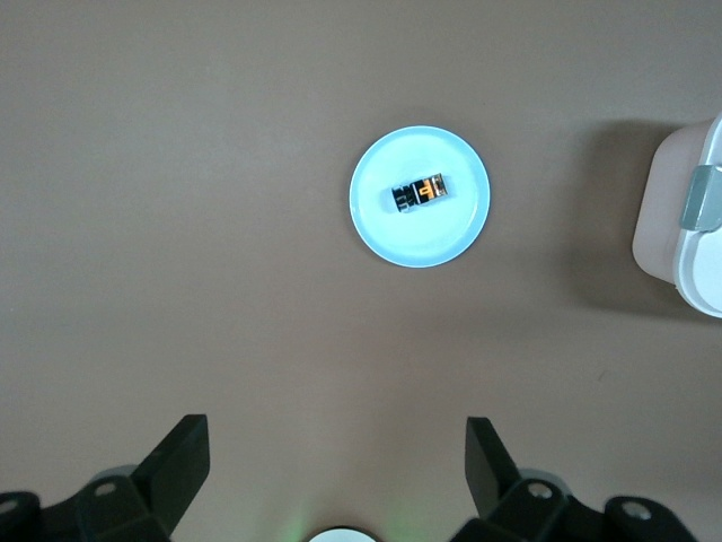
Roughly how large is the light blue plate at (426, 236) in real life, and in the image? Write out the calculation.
Physical size ≈ 18.4 cm
Edges: (420, 127), (420, 267)
Size in pixels = 267 - 127 = 140 px
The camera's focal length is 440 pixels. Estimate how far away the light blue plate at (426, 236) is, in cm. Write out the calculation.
Depth = focal length × physical size / size in pixels = 440 × 18.4 / 140 = 57.8 cm
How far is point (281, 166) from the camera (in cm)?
59.3
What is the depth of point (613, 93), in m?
0.562
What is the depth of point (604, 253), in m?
0.601
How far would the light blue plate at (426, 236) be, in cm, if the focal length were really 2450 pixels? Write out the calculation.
Depth = focal length × physical size / size in pixels = 2450 × 18.4 / 140 = 322.0 cm
